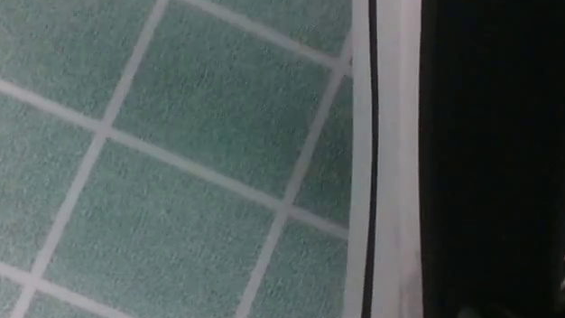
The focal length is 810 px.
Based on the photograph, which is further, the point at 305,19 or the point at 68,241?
the point at 305,19

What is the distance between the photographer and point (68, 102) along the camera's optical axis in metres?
0.191

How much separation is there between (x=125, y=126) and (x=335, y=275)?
62 millimetres

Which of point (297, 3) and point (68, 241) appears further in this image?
point (297, 3)

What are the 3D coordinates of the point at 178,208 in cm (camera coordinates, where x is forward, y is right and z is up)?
(19.3, -2.5, -1.2)

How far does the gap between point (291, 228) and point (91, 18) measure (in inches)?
2.78

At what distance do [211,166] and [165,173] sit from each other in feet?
0.037

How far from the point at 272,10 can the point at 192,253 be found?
6.4 centimetres

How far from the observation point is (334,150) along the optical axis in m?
0.204

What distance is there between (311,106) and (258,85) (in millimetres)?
14

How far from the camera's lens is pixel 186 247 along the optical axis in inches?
7.54

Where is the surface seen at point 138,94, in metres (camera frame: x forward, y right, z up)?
(0.195, -0.035, 0.016)

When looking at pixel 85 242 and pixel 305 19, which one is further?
pixel 305 19

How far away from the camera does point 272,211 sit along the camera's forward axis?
0.648ft

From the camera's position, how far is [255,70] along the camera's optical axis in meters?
0.203

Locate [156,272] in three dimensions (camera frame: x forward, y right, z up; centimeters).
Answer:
(18.9, -2.9, -2.7)

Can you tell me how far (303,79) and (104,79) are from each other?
49 millimetres

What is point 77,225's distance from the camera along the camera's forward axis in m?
0.187

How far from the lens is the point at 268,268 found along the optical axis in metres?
0.195

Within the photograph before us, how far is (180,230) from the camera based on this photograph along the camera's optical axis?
0.192 metres

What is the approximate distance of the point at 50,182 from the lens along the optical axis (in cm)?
18.7
